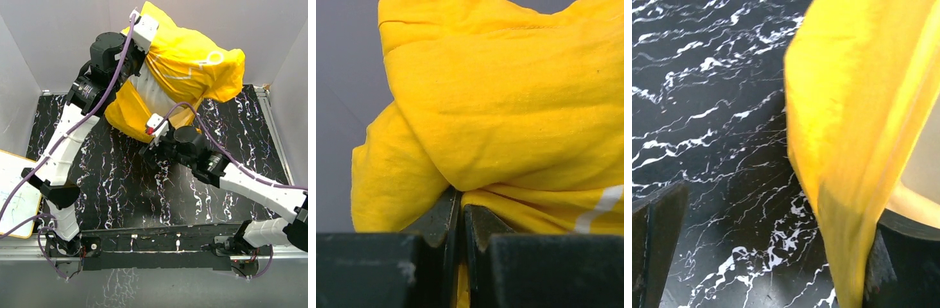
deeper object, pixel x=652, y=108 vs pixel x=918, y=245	pixel x=652, y=108
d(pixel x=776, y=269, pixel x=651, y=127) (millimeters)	294
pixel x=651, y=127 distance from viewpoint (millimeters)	393
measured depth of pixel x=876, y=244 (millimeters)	84
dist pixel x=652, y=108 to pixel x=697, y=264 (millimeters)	260
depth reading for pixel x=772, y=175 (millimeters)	419
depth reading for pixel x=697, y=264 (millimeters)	337
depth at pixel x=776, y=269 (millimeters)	364
